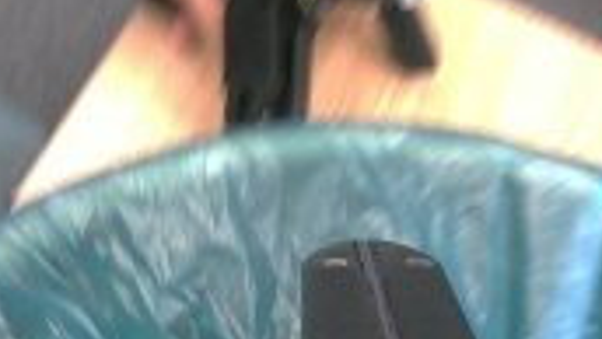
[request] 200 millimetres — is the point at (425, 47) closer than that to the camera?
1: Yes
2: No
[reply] 2: No
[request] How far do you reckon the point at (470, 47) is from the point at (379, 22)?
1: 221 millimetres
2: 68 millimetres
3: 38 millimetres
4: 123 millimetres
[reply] 2: 68 millimetres
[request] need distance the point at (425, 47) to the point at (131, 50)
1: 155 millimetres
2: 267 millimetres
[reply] 1: 155 millimetres
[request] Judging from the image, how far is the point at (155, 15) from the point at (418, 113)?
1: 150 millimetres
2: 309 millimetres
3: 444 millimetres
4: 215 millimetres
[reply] 1: 150 millimetres
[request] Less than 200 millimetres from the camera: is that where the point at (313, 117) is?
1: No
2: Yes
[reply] 1: No
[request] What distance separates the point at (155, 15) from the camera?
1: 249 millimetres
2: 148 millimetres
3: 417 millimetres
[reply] 3: 417 millimetres
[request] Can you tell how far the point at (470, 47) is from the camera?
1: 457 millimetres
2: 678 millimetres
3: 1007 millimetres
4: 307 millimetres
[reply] 1: 457 millimetres
